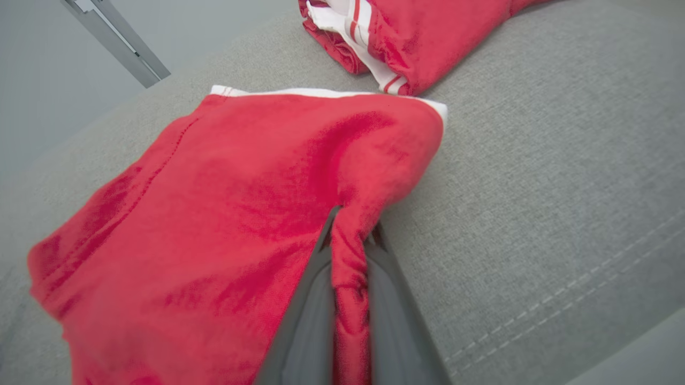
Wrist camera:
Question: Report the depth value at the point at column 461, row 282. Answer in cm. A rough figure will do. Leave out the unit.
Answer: 11

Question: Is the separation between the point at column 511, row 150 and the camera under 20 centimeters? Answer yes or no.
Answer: Yes.

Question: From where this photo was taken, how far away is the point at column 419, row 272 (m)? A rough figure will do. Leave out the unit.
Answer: 0.12

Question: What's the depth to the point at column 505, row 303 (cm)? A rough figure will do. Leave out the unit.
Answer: 10

